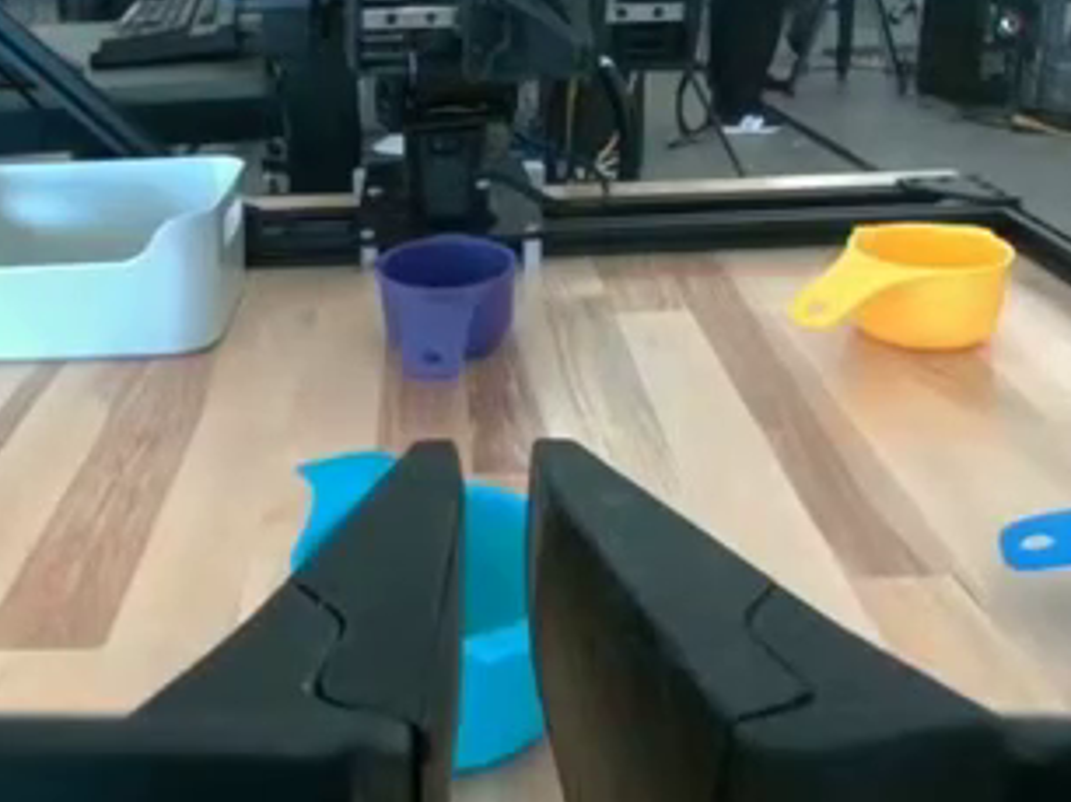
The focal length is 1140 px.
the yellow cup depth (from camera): 23 inches
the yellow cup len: 4 inches
